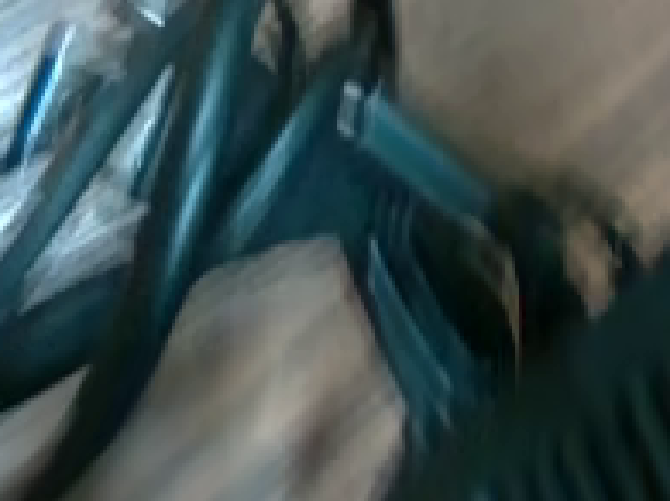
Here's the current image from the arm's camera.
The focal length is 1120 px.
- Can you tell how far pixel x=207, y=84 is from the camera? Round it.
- Estimated at 9 inches.
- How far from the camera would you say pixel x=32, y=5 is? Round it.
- 9 inches from the camera.
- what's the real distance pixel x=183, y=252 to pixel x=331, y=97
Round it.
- Estimated: 2 inches.
